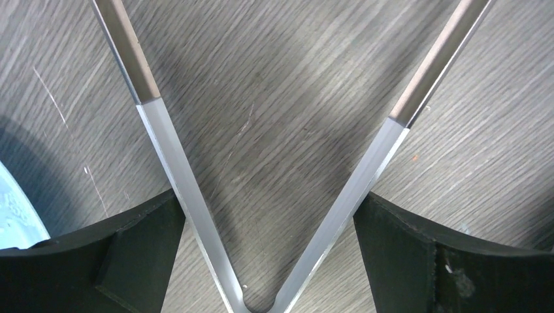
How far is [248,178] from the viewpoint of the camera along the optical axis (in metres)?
0.149

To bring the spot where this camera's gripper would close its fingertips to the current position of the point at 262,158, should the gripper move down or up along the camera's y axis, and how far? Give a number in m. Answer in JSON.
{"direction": "up", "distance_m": 0.019}

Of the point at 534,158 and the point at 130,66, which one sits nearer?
the point at 130,66

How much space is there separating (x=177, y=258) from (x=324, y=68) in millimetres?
134

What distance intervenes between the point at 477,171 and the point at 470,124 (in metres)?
0.026

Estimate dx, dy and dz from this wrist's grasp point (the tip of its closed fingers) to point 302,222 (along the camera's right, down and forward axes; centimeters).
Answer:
(1.9, 1.6, 0.7)

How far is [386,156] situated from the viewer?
129mm

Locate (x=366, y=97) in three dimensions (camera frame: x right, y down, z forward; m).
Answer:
(0.044, -0.030, 0.134)

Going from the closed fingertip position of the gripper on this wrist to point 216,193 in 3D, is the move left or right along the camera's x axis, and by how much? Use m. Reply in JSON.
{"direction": "left", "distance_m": 0.028}

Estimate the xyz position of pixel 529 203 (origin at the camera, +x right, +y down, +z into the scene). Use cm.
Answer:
(13.6, 2.3, 14.9)

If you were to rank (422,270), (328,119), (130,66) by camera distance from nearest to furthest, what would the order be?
1. (422,270)
2. (130,66)
3. (328,119)

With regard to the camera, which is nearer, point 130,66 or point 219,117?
point 130,66

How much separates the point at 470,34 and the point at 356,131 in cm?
5.9

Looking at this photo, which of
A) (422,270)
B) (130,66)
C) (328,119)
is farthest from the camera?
(328,119)

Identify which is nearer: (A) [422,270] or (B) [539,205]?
(A) [422,270]

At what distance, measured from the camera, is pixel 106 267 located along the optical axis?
79 millimetres

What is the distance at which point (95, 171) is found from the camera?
15.0cm

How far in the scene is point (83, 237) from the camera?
0.081m

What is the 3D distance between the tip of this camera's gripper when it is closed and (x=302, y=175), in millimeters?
21

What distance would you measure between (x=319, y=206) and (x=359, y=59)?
3.03 inches

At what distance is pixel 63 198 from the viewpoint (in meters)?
0.156

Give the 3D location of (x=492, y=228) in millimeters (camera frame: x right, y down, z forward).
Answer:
(121, 38, 154)

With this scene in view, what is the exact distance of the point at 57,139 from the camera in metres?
0.145

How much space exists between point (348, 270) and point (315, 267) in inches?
1.02

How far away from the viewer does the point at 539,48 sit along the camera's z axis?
12.5cm

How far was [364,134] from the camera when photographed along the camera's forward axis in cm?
14.0

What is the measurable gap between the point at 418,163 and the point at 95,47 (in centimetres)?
16.6
